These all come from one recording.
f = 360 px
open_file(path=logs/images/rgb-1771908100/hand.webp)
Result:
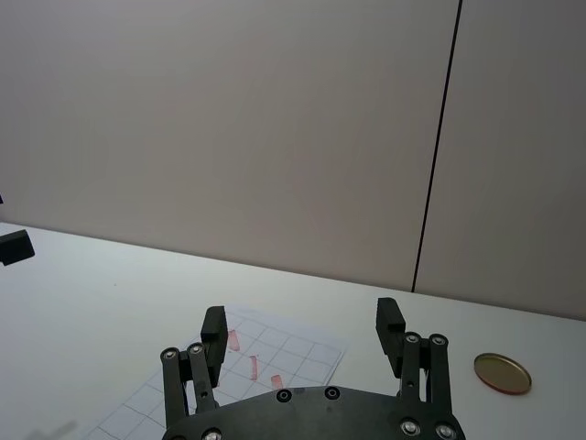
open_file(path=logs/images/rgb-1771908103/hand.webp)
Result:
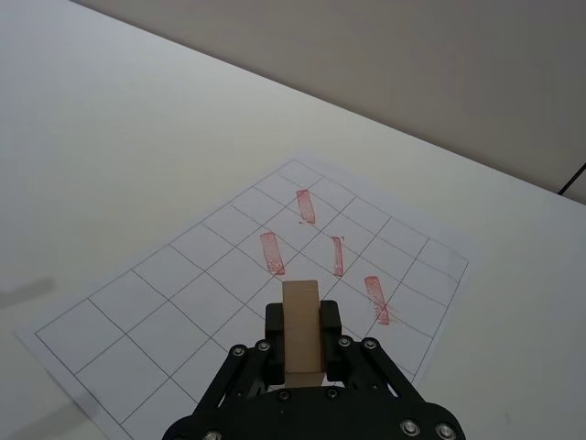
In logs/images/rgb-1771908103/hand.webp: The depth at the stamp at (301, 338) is 15.6 centimetres.
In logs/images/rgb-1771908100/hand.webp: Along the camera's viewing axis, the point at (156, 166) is 71.3 centimetres out.
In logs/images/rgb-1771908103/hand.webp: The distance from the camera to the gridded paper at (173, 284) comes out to 27.1 centimetres.
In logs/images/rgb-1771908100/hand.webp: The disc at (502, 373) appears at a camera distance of 48.5 centimetres.
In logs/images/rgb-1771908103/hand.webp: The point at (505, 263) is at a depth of 34.2 centimetres.
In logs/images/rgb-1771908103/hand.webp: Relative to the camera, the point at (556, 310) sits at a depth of 31.6 centimetres.
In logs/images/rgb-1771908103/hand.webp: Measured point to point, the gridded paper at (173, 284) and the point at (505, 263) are 30.2 centimetres apart.
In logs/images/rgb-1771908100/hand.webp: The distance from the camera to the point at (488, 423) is 42.1 centimetres.
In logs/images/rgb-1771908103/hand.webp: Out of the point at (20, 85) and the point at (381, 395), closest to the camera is the point at (381, 395).
